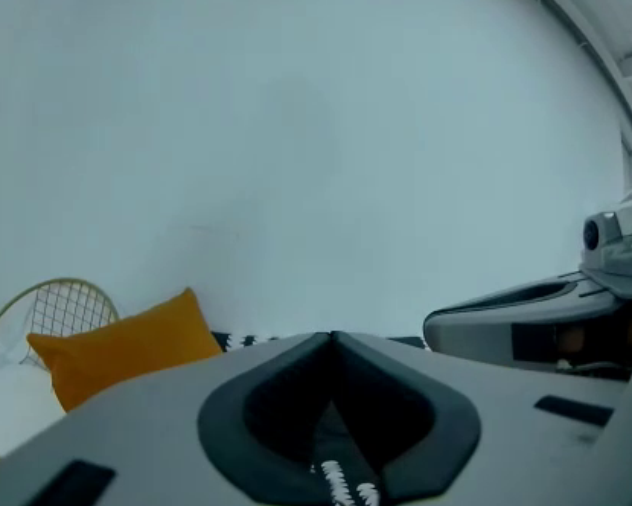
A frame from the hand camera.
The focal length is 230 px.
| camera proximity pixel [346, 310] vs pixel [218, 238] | Pixel [218, 238] |
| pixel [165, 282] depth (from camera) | 610 millimetres |
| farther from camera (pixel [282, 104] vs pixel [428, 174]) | Pixel [428, 174] |
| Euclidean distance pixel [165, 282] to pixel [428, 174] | 891 millimetres |
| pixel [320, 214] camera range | 662 millimetres |
